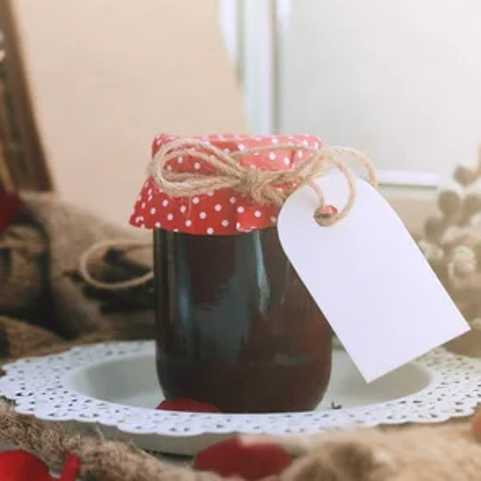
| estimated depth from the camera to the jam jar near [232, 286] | 72.8 cm |
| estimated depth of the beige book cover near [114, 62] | 103.3 cm |
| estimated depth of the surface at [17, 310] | 88.9 cm |
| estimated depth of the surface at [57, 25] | 102.4 cm |
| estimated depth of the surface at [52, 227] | 90.6 cm |
